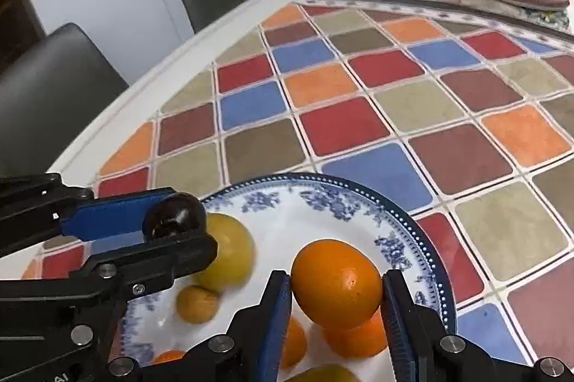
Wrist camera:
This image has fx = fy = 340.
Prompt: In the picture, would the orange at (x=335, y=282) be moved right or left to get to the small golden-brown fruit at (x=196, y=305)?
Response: left

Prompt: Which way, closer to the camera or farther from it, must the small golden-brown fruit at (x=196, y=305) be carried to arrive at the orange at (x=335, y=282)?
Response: closer

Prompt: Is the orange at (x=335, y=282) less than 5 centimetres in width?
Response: yep

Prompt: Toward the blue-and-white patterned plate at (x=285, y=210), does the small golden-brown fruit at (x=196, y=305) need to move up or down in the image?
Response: up

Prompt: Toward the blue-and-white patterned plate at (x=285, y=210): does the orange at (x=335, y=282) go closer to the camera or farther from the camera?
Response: farther

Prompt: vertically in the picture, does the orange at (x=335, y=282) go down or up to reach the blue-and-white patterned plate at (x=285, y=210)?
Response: up

